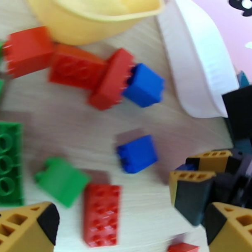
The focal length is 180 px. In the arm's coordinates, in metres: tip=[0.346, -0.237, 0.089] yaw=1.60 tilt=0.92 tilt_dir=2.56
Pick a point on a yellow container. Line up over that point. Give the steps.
Yellow container: pixel (87, 29)
Spot straight below the gripper: (89, 199)
Error right in the image ≈ -0.026 m
Error up in the image ≈ 0.146 m
Image right, in the arm's axes = (cos(yaw), sin(yaw)) = (cos(1.60), sin(1.60)) = (-0.029, 1.000)
Image up, in the arm's axes = (-sin(yaw), cos(yaw)) = (-1.000, -0.029)
Move = error right × image right + error up × image up = -0.026 × (-0.029, 1.000) + 0.146 × (-1.000, -0.029) = (-0.145, -0.030) m
Target = tip + move = (0.346, -0.237) + (-0.145, -0.030) = (0.201, -0.267) m
Length of the move = √((-0.145)² + (-0.030)²) = 0.148 m
Already lined up (within 0.02 m)? 0.148 ≥ 0.02, so no
